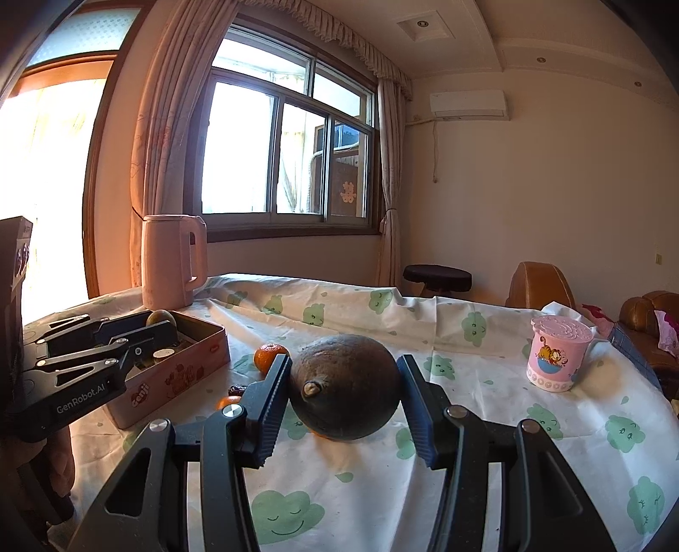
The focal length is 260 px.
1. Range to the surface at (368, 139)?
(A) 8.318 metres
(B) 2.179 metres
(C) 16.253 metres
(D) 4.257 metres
(B) 2.179 metres
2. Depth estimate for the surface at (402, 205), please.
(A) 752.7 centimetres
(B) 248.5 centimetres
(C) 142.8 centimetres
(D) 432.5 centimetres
(B) 248.5 centimetres
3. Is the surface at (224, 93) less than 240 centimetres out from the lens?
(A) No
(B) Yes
(B) Yes
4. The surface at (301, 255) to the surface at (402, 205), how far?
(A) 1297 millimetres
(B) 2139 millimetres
(A) 1297 millimetres
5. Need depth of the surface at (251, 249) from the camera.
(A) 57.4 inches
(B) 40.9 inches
(A) 57.4 inches
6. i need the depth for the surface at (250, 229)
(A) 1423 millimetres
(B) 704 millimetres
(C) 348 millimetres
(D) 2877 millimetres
(A) 1423 millimetres
